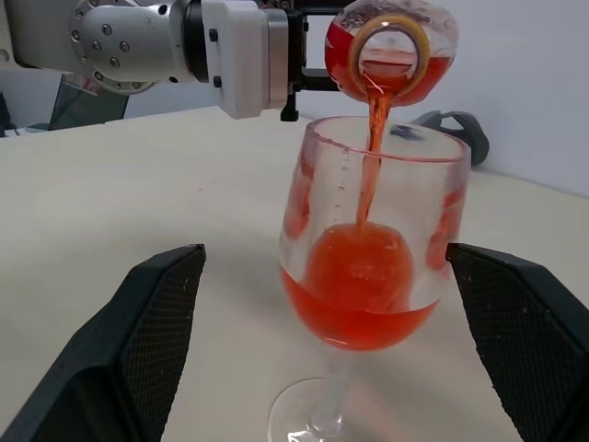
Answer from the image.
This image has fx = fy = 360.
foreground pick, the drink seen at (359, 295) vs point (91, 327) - point (91, 327)
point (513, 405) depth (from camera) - 7 cm
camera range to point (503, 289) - 8 cm
